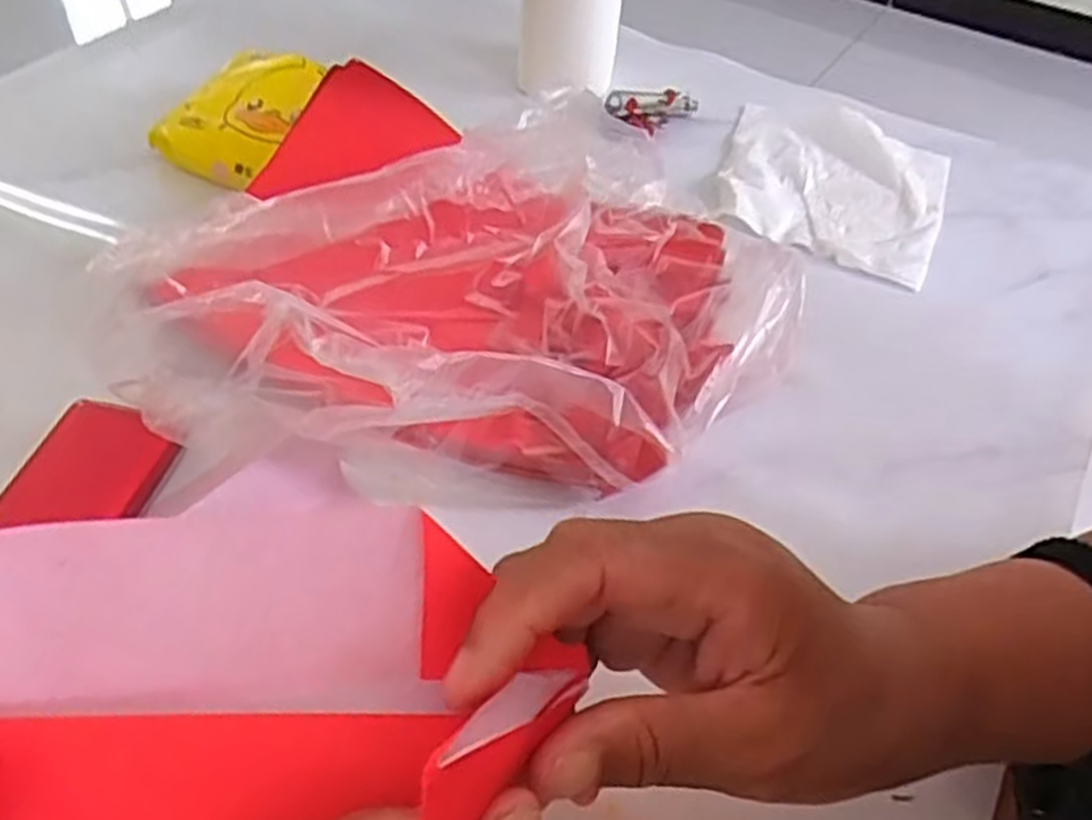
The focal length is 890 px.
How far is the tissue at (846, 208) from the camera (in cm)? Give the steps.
Opposite edges: (726, 142), (941, 224)
Actual span ≈ 13.5 cm
Span in pixels = √((941 - 726)² + (224 - 142)²) = 230 px
Depth = focal length · actual span / span in pixels = 890 · 13.5 / 230 = 52.2 cm
